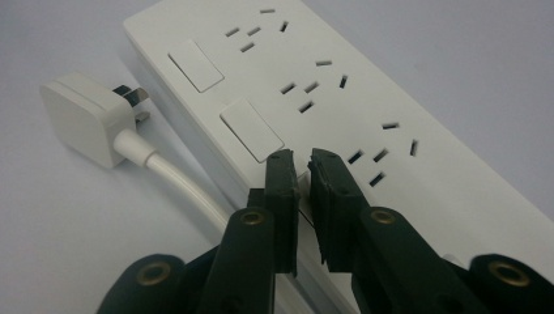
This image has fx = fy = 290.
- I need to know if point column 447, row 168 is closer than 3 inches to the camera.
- Nope.
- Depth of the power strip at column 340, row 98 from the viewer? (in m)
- Approximately 0.132 metres.
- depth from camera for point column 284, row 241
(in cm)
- The camera is 7.4 centimetres from point column 284, row 241.
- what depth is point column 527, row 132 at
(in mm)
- Point column 527, row 132 sits about 155 millimetres away.
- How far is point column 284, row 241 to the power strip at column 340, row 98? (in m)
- Around 0.081 metres.
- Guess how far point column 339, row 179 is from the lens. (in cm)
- Roughly 7.9 centimetres.
